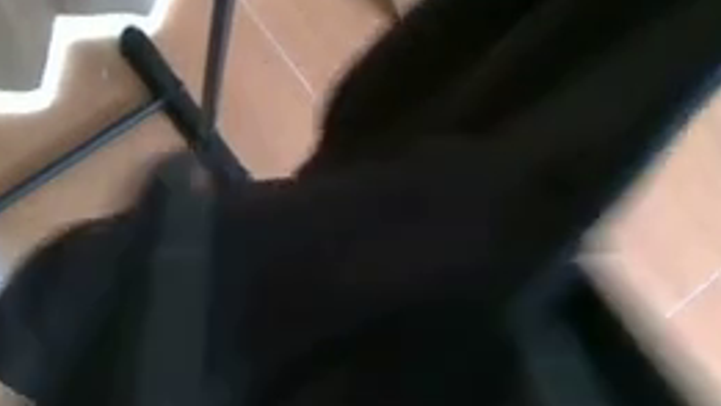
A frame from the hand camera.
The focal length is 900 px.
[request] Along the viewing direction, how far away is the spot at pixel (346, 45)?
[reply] 134.2 cm
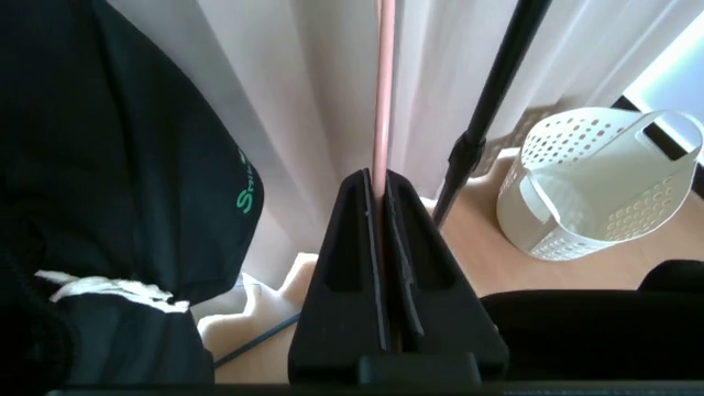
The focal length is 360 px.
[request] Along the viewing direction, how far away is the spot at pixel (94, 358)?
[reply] 24.5 cm
